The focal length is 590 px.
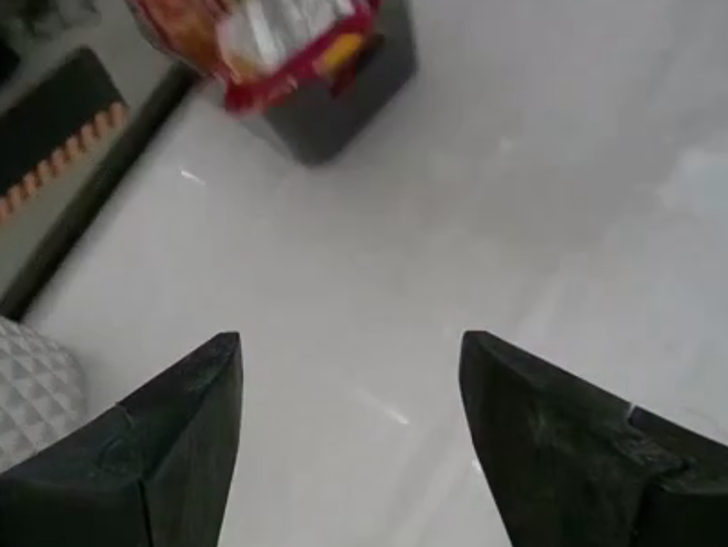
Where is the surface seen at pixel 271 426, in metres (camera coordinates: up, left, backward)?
(-0.095, 0.058, -0.364)

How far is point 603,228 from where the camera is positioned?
356 mm

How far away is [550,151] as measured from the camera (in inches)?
15.24

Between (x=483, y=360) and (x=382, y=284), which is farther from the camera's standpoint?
(x=382, y=284)

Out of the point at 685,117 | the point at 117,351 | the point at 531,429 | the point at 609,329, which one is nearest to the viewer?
the point at 531,429

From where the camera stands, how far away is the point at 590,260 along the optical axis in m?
0.351

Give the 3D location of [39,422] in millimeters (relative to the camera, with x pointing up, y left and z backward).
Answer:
(-97, 211, -362)

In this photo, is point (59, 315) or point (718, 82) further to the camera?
point (59, 315)

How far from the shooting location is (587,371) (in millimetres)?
326

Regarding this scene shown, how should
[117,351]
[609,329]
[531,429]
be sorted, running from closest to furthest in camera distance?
[531,429] → [609,329] → [117,351]

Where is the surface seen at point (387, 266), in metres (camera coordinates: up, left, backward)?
(0.005, -0.014, -0.387)

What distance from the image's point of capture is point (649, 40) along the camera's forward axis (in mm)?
400

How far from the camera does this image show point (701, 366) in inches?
12.26

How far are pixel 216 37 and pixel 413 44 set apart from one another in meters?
0.152

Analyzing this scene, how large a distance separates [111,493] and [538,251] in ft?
1.100

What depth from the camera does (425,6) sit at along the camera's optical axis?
0.473 meters

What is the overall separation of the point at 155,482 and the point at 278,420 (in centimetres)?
31.3

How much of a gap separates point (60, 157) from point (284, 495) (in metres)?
1.867

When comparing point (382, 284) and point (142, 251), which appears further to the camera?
point (142, 251)

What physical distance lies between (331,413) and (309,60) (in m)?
0.211

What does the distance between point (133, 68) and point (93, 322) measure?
1762 millimetres

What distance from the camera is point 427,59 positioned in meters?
0.450

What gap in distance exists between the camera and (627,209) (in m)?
0.357
